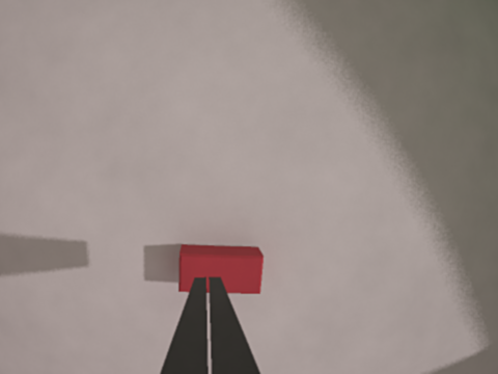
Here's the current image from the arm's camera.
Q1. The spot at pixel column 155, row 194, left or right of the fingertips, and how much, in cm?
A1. 3 cm left

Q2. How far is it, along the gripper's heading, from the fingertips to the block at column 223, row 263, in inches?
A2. roughly 2 in

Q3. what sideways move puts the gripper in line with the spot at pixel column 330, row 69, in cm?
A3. 8 cm right

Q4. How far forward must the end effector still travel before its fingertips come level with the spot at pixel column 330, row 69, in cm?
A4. roughly 7 cm

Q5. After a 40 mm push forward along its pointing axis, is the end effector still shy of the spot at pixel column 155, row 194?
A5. yes

